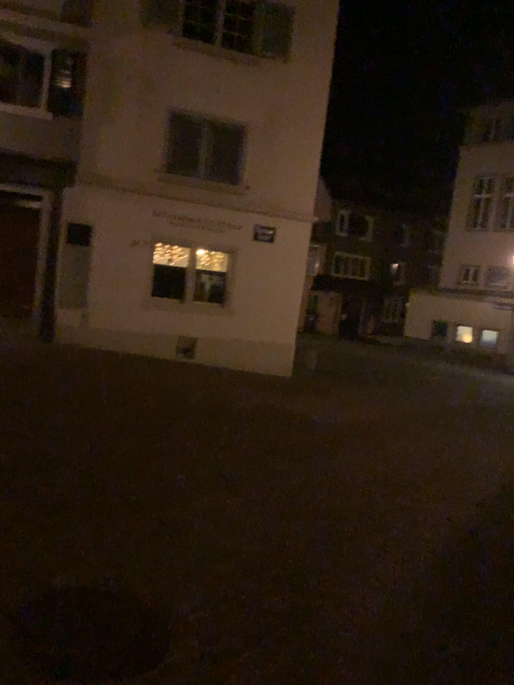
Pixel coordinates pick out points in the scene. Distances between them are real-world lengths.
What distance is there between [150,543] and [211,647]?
1.02 meters

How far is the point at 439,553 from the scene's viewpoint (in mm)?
4371

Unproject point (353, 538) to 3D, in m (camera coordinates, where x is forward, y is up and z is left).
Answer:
(4.36, -1.55, -0.74)

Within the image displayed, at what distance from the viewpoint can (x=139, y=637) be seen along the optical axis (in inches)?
105

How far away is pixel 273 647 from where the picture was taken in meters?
2.79

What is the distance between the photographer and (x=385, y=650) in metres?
2.99

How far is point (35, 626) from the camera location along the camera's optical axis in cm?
259

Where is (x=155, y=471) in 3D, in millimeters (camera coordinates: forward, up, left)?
(4879, -1159, 859)

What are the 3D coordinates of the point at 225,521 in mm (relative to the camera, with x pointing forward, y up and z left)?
(4168, -1361, 227)

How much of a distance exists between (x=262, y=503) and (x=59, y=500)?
1604 mm

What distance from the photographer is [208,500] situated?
177 inches

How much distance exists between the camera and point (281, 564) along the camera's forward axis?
3686 millimetres

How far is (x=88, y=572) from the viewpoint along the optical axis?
10.2 ft

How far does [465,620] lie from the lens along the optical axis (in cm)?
341
